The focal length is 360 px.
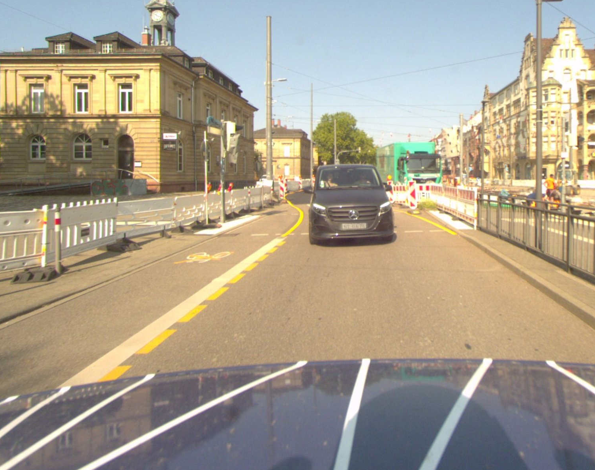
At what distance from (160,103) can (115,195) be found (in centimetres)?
722

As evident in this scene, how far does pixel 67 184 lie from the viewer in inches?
1119

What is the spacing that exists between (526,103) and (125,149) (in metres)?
56.0

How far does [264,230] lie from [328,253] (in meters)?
4.28

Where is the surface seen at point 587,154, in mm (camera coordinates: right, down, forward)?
(41654, -11125, 43762)

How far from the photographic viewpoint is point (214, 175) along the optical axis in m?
36.0

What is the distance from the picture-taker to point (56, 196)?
28.9m

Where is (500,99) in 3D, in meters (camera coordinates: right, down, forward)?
(40.00, -26.28, 61.66)

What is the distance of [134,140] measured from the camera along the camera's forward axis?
28.6 m

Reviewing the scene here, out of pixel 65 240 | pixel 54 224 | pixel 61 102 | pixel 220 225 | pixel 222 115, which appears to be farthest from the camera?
pixel 222 115

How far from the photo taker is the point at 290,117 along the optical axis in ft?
87.8

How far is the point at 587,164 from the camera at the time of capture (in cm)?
4393

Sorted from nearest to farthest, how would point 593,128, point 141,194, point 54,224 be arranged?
point 54,224 < point 141,194 < point 593,128

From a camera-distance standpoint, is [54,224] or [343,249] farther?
[343,249]

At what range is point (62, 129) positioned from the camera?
97.5 ft

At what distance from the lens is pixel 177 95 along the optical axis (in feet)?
98.6

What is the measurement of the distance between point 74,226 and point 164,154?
22.8m

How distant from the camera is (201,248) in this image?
9.64m

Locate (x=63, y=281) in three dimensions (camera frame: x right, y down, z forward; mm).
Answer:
(-3790, 694, 7133)

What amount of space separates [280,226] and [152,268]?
5.51 meters

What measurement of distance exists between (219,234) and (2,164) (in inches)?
1105

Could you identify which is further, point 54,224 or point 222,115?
point 222,115

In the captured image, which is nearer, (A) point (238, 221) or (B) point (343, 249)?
(B) point (343, 249)
